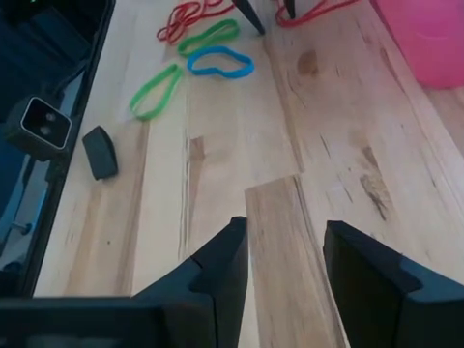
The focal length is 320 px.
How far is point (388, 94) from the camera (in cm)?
21.5
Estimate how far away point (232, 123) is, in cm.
25.6
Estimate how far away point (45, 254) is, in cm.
25.9
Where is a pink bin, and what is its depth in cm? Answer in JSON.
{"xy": [449, 43], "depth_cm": 20.3}
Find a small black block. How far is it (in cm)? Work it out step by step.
Location: (96, 140)
Edge pixels: (87, 156), (113, 148)
Span in pixels = sqrt((113 - 87)**2 + (156 - 148)**2) = 27 px
Real span ~ 2.3 cm
Depth = focal length * real span / span in pixels = 320 * 2.3 / 27 = 27.3 cm
